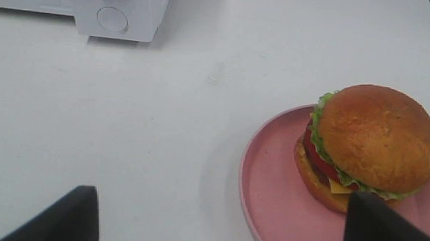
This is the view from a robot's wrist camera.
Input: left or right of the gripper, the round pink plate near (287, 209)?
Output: right
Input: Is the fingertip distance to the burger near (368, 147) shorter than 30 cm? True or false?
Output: true
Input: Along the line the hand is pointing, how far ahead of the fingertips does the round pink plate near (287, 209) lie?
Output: around 8.8 in
